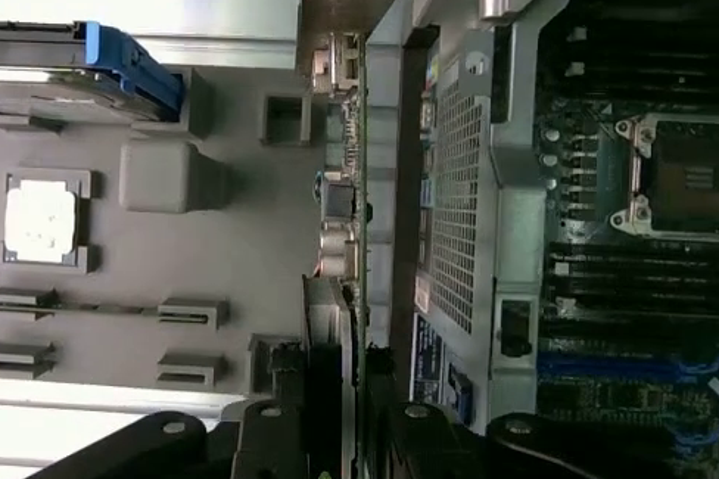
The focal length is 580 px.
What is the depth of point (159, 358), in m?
0.366
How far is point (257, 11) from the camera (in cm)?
37.3
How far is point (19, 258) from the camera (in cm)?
35.7
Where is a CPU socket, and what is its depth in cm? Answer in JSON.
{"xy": [700, 168], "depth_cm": 34.3}
